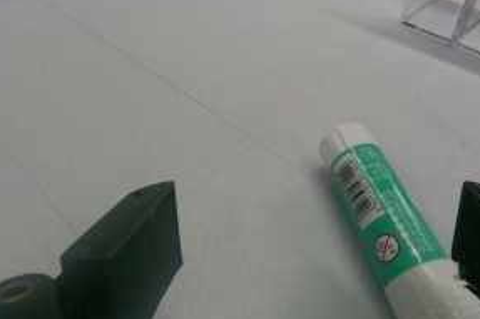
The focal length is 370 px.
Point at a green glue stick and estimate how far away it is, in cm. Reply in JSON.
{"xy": [440, 313], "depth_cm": 11.2}
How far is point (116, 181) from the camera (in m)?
0.175
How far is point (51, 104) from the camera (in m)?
0.214
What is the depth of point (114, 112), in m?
0.208
